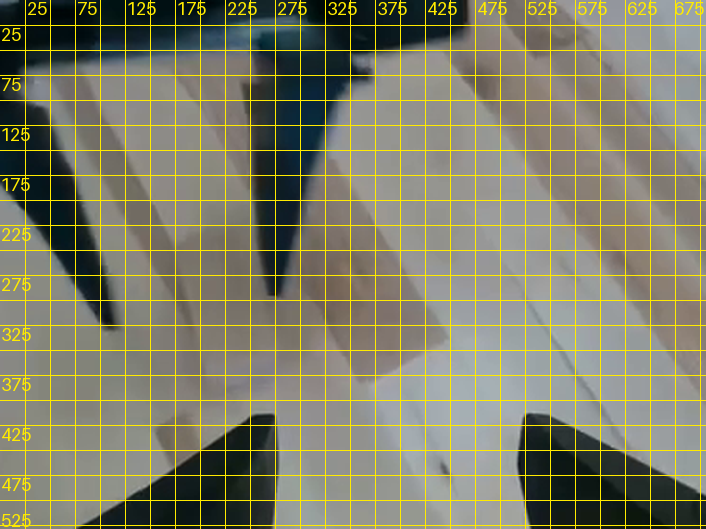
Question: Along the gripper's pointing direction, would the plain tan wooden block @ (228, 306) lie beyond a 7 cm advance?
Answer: yes

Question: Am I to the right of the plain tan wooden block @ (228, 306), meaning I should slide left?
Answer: yes

